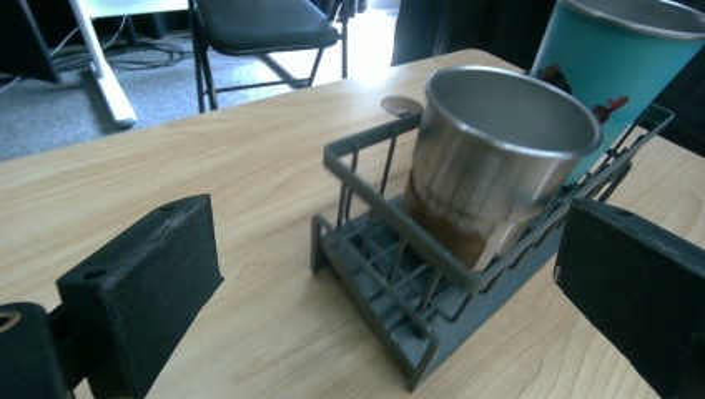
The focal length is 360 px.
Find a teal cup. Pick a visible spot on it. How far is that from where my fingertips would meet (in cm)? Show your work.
Where the fingertips would meet: at (383, 223), depth ≈ 11.4 cm
Teal cup: at (621, 45), depth ≈ 18.4 cm
Ahead = object depth − fingertip depth = 18.4 − 11.4 = 7.0 cm
Right of the fingertips ≈ 12.9 cm
Down from the fingertips ≈ -8.7 cm
Straight-line distance = √(ahead² + right² + down²) = √(7.0² + 12.9² + (-8.7)²) = 17.1 cm
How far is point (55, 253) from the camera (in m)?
0.228
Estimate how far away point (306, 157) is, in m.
0.326
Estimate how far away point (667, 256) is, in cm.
6.4
